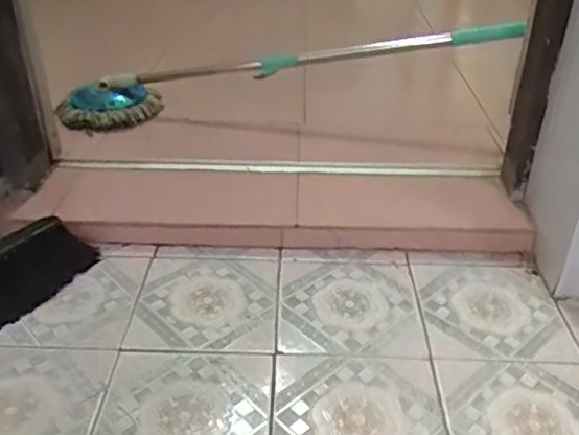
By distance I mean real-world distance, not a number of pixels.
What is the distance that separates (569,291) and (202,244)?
0.57 meters

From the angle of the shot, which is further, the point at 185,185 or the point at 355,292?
the point at 185,185

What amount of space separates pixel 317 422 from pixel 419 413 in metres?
0.12

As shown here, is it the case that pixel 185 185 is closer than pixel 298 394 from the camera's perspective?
No

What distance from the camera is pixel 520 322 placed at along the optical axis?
85.1cm

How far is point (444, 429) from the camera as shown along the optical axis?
701 millimetres

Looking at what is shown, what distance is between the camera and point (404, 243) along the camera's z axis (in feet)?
3.32

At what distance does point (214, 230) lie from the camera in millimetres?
996

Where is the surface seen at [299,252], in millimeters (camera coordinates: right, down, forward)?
(16, 58, 991)

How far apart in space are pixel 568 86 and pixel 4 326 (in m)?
0.89

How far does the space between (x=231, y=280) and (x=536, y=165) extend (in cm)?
53.8

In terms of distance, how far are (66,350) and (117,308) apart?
97 mm

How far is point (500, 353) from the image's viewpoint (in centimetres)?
80.5

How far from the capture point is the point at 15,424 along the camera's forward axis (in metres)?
0.71

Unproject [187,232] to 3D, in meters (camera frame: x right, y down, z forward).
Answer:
(-0.172, 0.026, 1.015)

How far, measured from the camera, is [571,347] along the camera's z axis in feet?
2.67

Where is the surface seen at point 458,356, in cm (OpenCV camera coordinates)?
(22.5, 18.4, 80.3)

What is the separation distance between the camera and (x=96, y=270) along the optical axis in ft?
3.08

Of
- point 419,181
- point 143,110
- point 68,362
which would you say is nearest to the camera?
point 68,362

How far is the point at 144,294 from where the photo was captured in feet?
2.94

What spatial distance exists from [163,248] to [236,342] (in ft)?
0.85

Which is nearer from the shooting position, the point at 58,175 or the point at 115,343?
the point at 115,343

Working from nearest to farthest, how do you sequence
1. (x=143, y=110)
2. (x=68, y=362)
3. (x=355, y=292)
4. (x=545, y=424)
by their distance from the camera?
1. (x=545, y=424)
2. (x=68, y=362)
3. (x=355, y=292)
4. (x=143, y=110)
